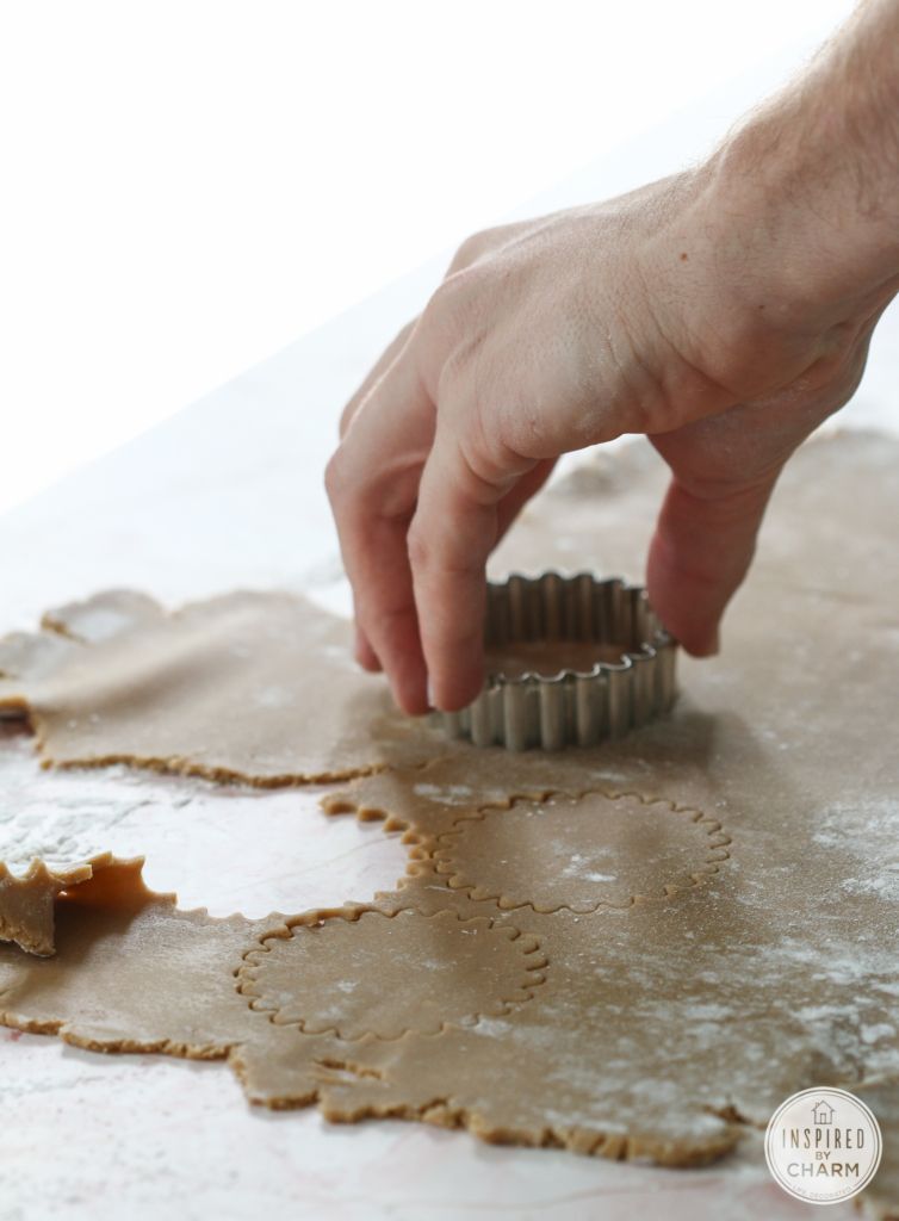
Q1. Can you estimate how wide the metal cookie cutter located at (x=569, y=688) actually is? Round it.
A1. About 0.05 m, judging by the image.

